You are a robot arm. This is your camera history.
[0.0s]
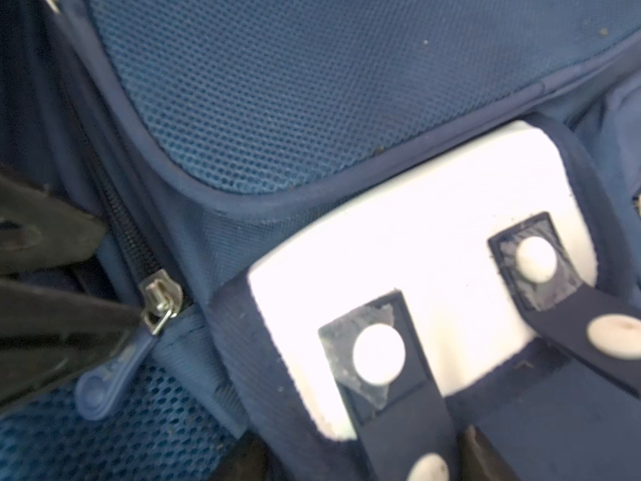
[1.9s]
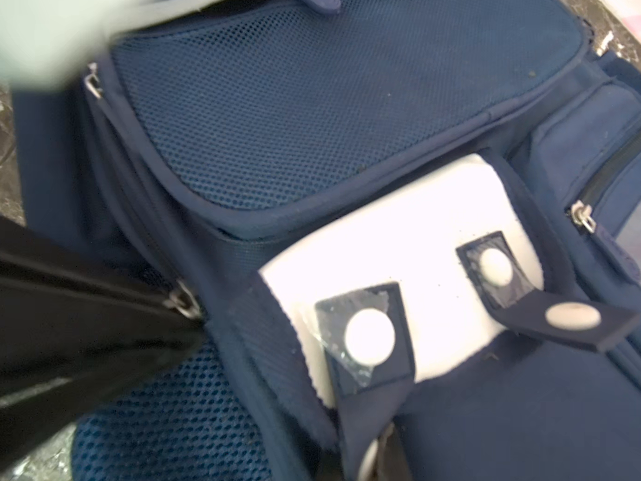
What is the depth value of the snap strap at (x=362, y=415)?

7.8 cm

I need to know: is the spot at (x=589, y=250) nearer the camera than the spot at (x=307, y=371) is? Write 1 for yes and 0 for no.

0

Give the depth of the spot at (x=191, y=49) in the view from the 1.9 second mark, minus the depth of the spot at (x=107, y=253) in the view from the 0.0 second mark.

2.2 cm

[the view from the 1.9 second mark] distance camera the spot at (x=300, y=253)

10.2 cm

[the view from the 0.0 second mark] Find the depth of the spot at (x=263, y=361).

8.2 cm

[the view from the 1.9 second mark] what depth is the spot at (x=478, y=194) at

12.0 cm

